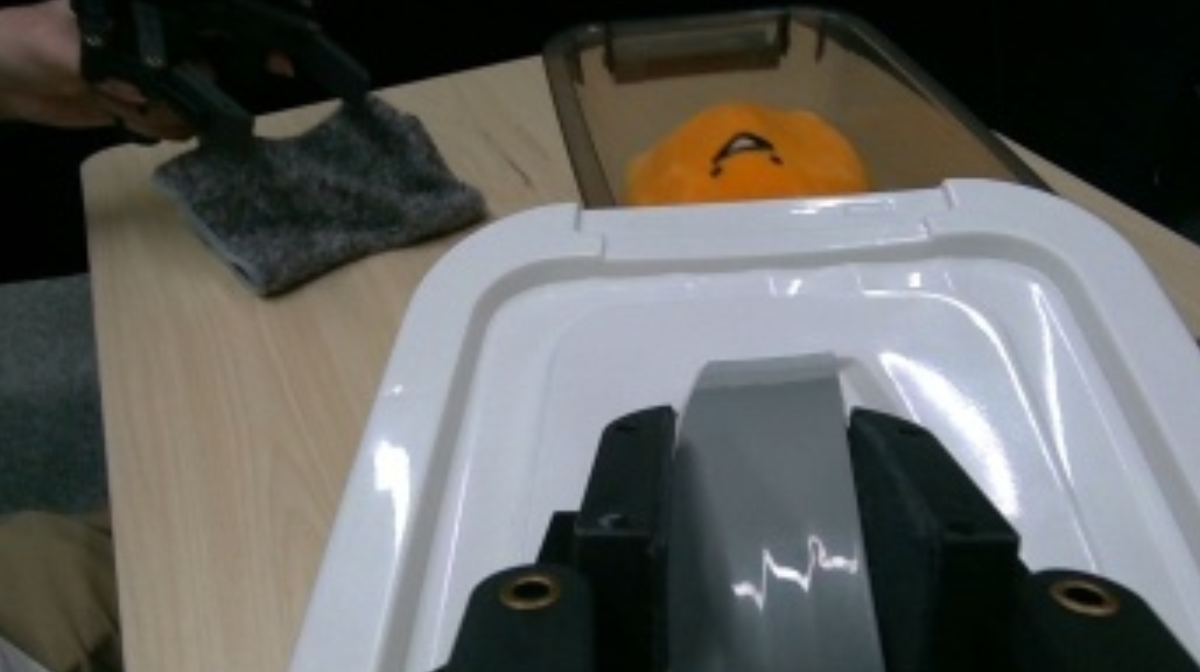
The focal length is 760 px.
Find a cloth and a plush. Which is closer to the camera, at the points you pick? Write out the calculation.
Cloth: at (306, 201), depth ~ 44.1 cm
Plush: at (750, 152), depth ~ 32.4 cm
Compare the depths: 32.4 < 44.1
Answer: plush
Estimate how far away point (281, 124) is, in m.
0.575
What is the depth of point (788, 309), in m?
0.170
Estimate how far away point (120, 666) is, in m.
0.389
